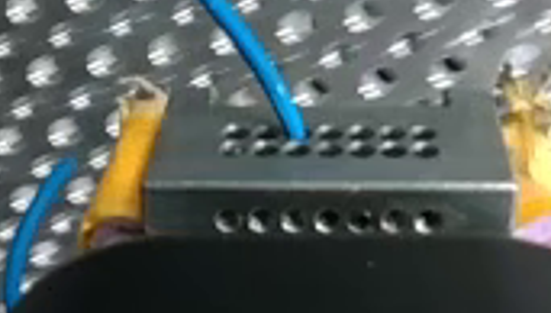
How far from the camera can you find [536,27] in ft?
0.837

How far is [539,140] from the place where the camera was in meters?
0.123

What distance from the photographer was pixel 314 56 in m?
0.274

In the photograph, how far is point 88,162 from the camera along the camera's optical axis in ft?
1.007

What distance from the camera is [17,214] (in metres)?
0.322

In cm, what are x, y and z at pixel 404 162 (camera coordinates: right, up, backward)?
(1.5, -0.1, -11.2)

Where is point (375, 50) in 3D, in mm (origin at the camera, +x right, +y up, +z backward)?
(28, 30, -269)

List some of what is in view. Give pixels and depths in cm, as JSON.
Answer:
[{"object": "grey perforated connector", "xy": [333, 172], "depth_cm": 11.2}]

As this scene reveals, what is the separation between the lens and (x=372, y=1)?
0.864 feet

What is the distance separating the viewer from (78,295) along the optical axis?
85 millimetres

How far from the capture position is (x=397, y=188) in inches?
4.28
